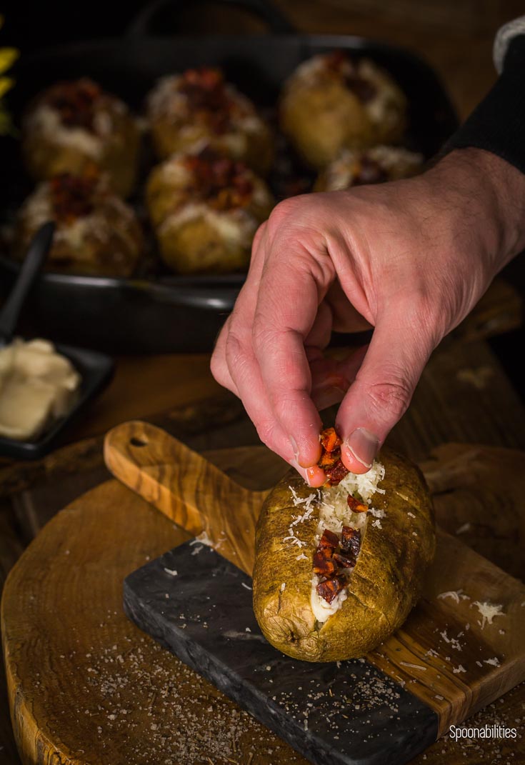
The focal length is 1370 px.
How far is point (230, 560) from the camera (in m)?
0.615
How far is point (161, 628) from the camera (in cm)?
58.1
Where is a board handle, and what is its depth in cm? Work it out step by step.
Location: (185, 488)
Edge pixels: (110, 431), (253, 541)
Span in pixels = sqrt((253 - 110)^2 + (541 - 431)^2) = 180 px
Real span ≈ 8.6 cm
Depth = focal length * real span / span in pixels = 1370 * 8.6 / 180 = 65.5 cm
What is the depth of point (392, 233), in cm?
59.4
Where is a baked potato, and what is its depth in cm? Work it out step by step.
Location: (341, 557)
Edge pixels: (283, 651), (403, 458)
Span in pixels = sqrt((403 - 283)^2 + (651 - 458)^2) = 227 px
Real span ≈ 9.2 cm
Depth = focal length * real span / span in pixels = 1370 * 9.2 / 227 = 55.5 cm
